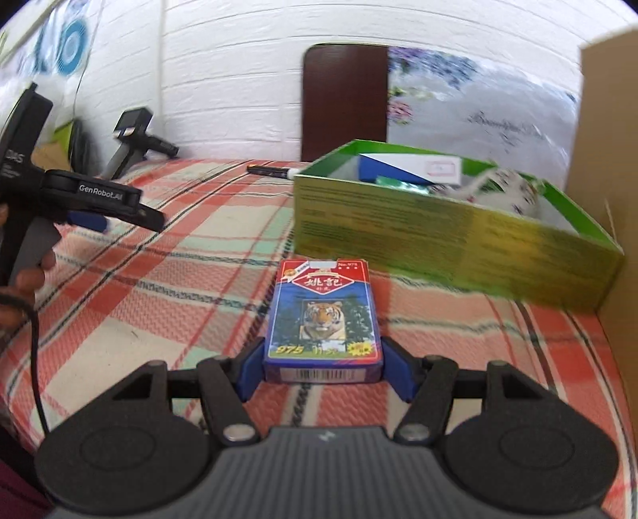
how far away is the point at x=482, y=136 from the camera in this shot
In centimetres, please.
46.0 cm
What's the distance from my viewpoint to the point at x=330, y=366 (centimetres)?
12.2 cm
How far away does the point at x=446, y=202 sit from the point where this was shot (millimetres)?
182 mm
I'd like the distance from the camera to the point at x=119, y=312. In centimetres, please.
17.1 cm
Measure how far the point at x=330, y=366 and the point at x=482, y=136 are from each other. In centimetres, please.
53.7 cm
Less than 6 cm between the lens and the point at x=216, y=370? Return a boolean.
False
